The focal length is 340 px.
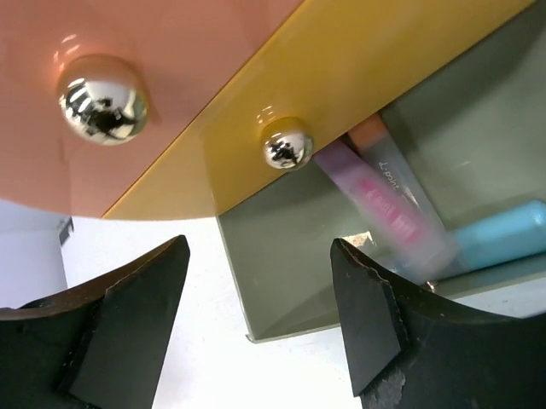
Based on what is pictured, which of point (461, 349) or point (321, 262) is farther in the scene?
point (321, 262)

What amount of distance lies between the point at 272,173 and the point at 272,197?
68mm

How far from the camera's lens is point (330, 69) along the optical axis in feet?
0.374

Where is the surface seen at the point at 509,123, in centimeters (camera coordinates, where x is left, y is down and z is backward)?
(-11.5, -4.2, -16.0)

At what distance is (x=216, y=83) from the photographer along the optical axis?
0.343ft

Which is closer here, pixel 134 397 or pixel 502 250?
pixel 134 397

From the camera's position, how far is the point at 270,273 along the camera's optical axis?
0.788 ft

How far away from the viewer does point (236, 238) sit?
0.784ft

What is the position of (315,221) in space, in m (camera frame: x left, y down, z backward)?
(-0.032, 0.009, -0.256)

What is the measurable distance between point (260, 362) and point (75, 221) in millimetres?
582

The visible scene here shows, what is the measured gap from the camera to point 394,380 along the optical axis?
0.076 metres

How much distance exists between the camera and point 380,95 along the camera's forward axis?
0.141 m

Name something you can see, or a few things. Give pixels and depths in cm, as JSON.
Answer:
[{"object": "blue marker", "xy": [502, 235], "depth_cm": 15.6}, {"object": "pink marker", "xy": [385, 204], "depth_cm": 20.5}, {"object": "grey-green drawer", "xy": [298, 256], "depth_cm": 25.0}]

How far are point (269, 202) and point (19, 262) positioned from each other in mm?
796

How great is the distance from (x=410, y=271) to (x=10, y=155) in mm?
194

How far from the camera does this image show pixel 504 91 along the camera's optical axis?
0.158 m

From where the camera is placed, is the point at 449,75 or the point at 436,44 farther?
the point at 449,75

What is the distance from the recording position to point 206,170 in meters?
0.162
